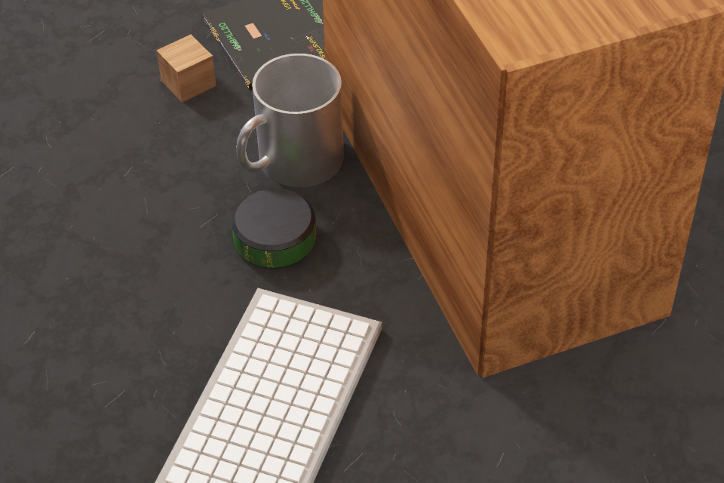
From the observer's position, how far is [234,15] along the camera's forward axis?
172.0 cm

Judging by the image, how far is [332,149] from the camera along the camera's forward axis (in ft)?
5.011

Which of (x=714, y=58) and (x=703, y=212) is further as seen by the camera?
(x=703, y=212)

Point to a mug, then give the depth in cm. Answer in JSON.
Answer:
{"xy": [296, 135], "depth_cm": 148.9}

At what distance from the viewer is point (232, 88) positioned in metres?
1.650

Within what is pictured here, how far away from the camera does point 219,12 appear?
1725 mm

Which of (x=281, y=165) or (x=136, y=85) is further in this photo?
(x=136, y=85)

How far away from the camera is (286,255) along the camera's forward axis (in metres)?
1.456

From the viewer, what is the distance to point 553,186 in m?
1.210

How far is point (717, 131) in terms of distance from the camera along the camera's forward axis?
1.594m

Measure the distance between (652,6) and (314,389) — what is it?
1.544 ft

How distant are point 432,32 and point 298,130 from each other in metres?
0.298

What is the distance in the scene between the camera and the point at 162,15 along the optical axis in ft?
5.697

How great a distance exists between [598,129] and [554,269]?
166 mm

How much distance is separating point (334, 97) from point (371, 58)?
81 mm

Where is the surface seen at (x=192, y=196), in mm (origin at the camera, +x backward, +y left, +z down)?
(-1540, 179, -47)

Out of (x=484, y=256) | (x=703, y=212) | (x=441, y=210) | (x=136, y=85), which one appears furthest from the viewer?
(x=136, y=85)

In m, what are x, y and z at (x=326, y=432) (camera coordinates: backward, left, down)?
(-1.323, 0.032, 0.174)
